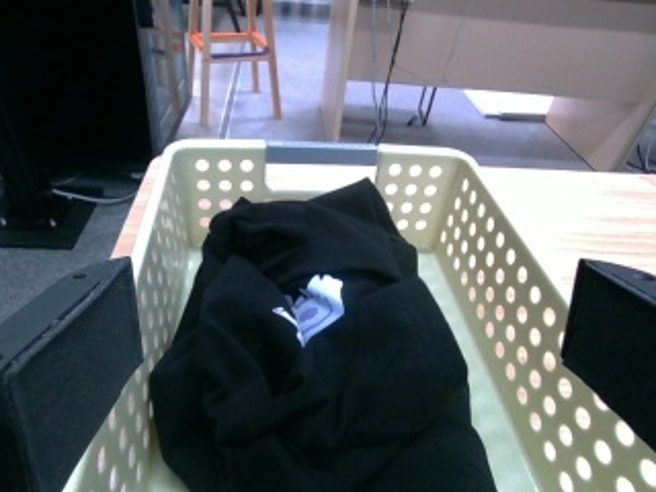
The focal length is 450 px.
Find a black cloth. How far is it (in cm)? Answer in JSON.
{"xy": [335, 415], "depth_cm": 18.1}
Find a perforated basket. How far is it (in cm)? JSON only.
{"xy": [560, 445], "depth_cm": 21.0}
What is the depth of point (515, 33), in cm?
143.4
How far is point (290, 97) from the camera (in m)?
2.186
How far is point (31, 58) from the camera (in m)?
1.131
